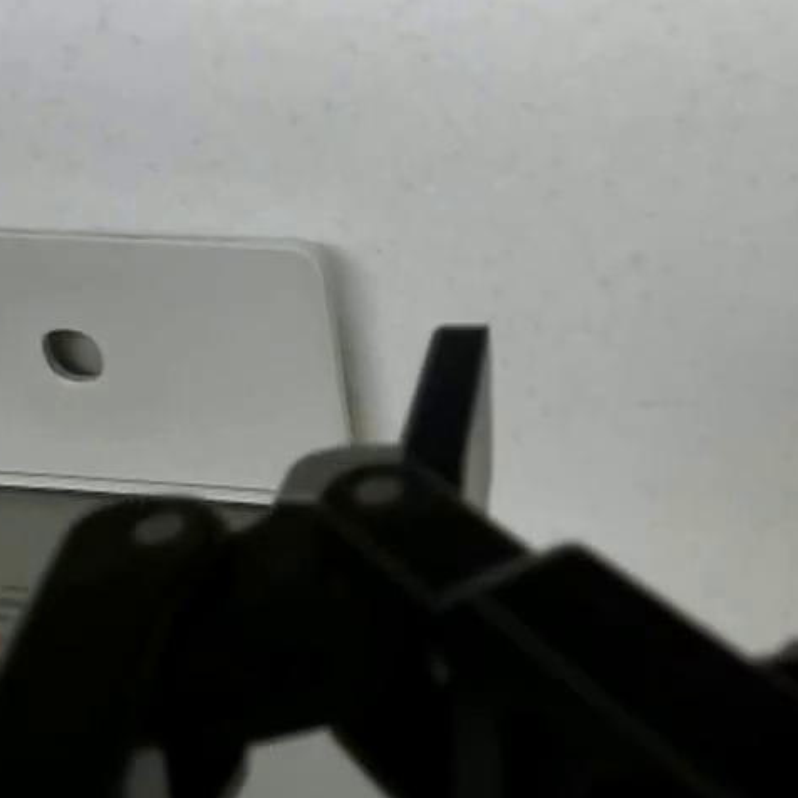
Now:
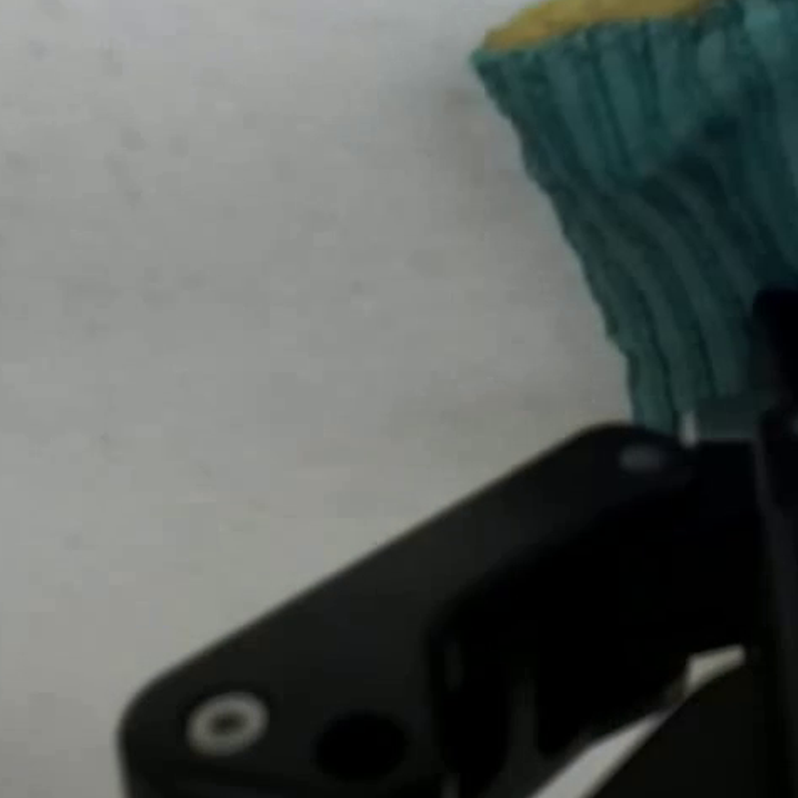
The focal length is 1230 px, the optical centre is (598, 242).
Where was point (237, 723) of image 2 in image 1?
on the gripper
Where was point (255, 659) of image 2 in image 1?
on the gripper
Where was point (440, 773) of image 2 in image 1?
on the gripper
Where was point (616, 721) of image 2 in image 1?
on the gripper
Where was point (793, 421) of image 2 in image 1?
on the gripper
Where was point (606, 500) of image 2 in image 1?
on the gripper
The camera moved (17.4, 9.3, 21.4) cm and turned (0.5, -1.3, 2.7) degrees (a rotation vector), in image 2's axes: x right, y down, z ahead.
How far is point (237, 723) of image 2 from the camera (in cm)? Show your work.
Match in image 1: it moves with the camera, so can't triangulate
Estimated depth ≈ 8.5 cm
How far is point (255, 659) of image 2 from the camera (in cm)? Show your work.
Match in image 1: it moves with the camera, so can't triangulate
Estimated depth ≈ 9.1 cm
